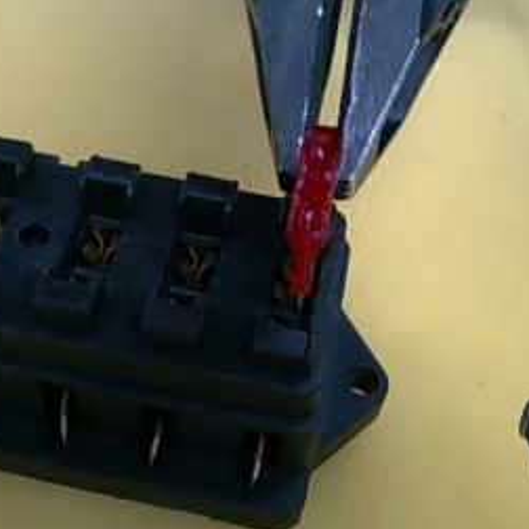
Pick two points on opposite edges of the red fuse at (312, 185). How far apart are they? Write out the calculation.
Real size ≈ 2.3 cm
Edges: (300, 297), (319, 126)
Apparent size = √((319 - 300)² + (297 - 126)²) = 172 px
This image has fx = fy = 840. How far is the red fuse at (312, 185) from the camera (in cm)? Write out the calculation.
Depth = focal length · real size / apparent size = 840 · 2.3 / 172 = 11.2 cm
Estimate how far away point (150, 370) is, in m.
0.114
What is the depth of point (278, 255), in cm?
12.2
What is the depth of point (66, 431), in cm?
12.5
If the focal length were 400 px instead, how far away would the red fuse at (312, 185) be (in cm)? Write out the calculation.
Depth = focal length · real size / apparent size = 400 · 2.3 / 172 = 5.3 cm
